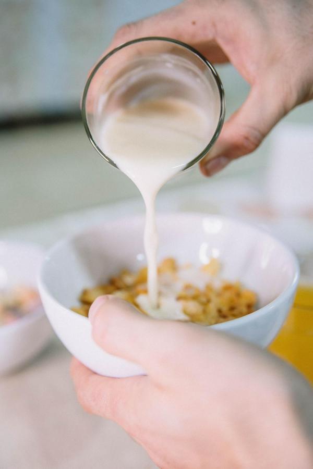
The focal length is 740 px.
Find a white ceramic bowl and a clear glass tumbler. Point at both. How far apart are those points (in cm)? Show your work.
White ceramic bowl: at (179, 244), depth ≈ 43.6 cm
Clear glass tumbler: at (151, 83), depth ≈ 41.8 cm
Offset in the image plane ≈ 9.3 cm
Depth offset = 43.6 - 41.8 = 1.8 cm
Distance = √(offset in the image plane² + depth offset²) = √(9.3² + 1.8²) = 9.5 cm
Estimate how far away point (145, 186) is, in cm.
38.8
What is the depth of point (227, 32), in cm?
42.6
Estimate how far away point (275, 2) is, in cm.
41.8
